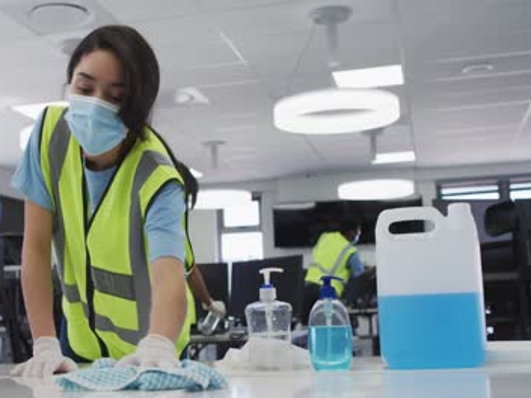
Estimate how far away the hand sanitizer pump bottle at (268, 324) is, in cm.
138.2
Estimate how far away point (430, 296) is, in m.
1.103
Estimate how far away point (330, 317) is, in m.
1.217
